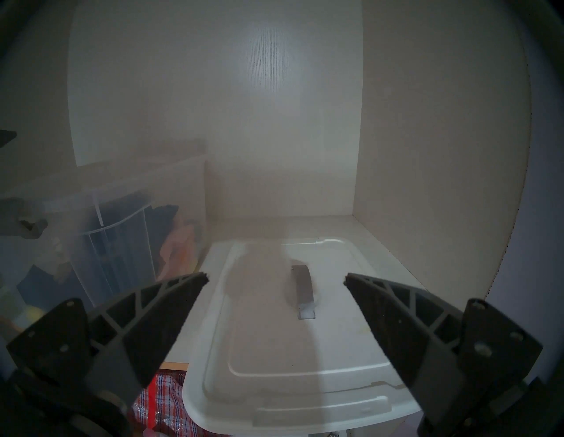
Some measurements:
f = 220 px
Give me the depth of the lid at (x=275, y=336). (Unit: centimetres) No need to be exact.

27 cm.

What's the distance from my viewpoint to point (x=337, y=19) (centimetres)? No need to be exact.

52 cm.

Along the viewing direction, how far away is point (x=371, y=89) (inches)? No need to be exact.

21 in.

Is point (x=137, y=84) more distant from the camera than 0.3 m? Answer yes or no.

Yes.

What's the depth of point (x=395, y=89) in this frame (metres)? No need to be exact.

0.43 m.

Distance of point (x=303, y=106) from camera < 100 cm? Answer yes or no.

Yes.

